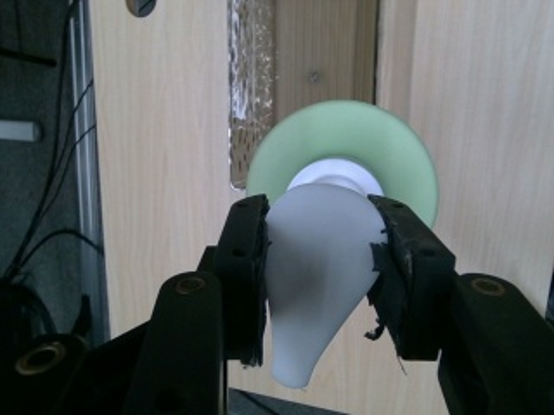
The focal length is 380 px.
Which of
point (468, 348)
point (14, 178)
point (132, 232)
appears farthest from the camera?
point (14, 178)

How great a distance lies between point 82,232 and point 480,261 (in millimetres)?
1377

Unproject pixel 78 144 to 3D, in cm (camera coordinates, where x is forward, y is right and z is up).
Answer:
(135.6, -71.0, 22.7)

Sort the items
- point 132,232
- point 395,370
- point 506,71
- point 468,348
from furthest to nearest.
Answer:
1. point 132,232
2. point 395,370
3. point 506,71
4. point 468,348

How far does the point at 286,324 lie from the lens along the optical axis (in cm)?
9.5

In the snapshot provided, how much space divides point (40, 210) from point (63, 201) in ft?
0.398

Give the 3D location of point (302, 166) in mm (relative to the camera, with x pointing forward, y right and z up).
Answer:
(164, 11, 18)

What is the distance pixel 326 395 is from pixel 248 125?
38.1 centimetres

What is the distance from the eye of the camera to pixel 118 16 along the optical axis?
1.697 feet

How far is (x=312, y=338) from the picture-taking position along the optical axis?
9.5 centimetres

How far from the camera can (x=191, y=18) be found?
1.591ft

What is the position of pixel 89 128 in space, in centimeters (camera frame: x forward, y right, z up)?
(133.3, -66.2, 27.8)

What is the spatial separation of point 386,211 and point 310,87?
14.91 inches

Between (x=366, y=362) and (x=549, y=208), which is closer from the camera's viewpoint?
(x=549, y=208)

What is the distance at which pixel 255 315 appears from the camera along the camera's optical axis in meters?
0.080

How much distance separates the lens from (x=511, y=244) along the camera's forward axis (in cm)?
41.5

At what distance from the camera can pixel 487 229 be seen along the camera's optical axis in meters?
0.420

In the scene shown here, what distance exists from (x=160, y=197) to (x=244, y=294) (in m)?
0.493

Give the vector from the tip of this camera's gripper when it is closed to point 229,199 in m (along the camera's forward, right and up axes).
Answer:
(0.398, -0.076, 0.018)

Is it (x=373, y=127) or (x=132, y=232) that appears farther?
(x=132, y=232)

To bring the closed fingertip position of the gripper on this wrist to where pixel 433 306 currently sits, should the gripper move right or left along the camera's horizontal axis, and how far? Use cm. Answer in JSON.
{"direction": "right", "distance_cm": 2.1}

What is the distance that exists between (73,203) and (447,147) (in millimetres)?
1367

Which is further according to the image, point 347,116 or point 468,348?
point 347,116

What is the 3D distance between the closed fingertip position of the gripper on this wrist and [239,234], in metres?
0.033

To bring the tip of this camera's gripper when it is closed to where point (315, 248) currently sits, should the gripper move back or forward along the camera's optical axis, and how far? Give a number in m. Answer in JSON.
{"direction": "back", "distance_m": 0.018}

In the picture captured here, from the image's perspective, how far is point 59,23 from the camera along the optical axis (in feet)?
4.267

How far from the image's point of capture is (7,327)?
1454 millimetres
